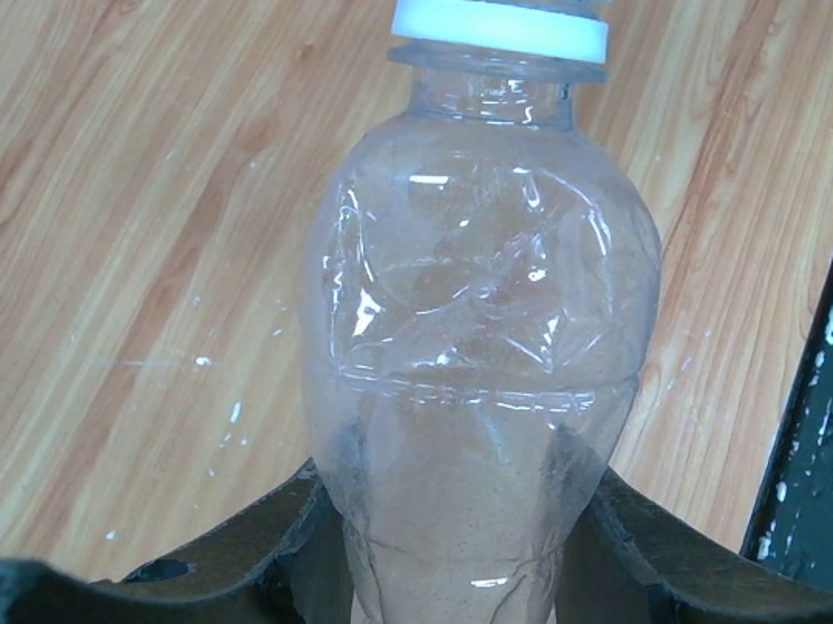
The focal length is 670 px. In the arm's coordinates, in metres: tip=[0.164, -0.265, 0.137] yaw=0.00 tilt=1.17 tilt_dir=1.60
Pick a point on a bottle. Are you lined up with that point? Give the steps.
Bottle: pixel (479, 295)
Going straight down, the gripper lands at: (460, 441)
Gap right in the image ≈ 0.008 m
Gap up in the image ≈ 0.009 m
Image right, in the arm's axes = (cos(yaw), sin(yaw)) = (cos(0.00), sin(0.00)) = (1.000, 0.000)
Image up, in the arm's axes = (-sin(yaw), cos(yaw)) = (0.000, 1.000)
Move = gap right × image right + gap up × image up = 0.008 × (1.000, 0.000) + 0.009 × (0.000, 1.000) = (0.008, 0.009) m
Target = tip + move = (0.164, -0.265) + (0.008, 0.009) = (0.172, -0.256) m
Distance to move = √(0.008² + 0.009²) = 0.012 m
Lined up (within 0.02 m)? 0.012 < 0.02, so yes
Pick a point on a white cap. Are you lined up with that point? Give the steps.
White cap: pixel (493, 25)
Going straight down, the gripper lands at: (460, 441)
Gap right in the image ≈ 0.010 m
Gap up in the image ≈ 0.041 m
Image right, in the arm's axes = (cos(yaw), sin(yaw)) = (cos(0.00), sin(0.00)) = (1.000, 0.000)
Image up, in the arm's axes = (-sin(yaw), cos(yaw)) = (0.000, 1.000)
Move = gap right × image right + gap up × image up = 0.010 × (1.000, 0.000) + 0.041 × (0.000, 1.000) = (0.010, 0.041) m
Target = tip + move = (0.164, -0.265) + (0.010, 0.041) = (0.174, -0.224) m
Distance to move = √(0.010² + 0.041²) = 0.042 m
Lined up (within 0.02 m)? 0.042 ≥ 0.02, so no
